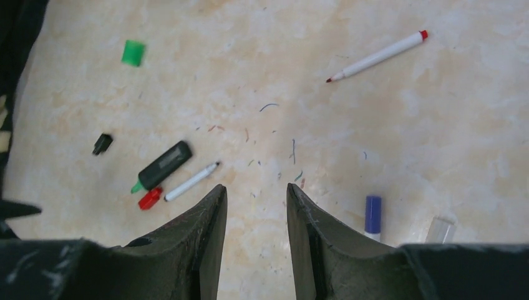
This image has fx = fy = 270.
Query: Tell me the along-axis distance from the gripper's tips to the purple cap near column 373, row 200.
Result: Something like 3.4 centimetres.
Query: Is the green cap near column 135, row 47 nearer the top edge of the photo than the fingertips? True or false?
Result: True.
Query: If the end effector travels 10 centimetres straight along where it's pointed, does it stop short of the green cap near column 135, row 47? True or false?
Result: True.
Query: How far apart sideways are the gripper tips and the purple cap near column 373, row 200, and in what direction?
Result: Estimate: 9.6 centimetres to the right.
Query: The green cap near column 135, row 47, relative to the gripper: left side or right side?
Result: Left, judging by the image.
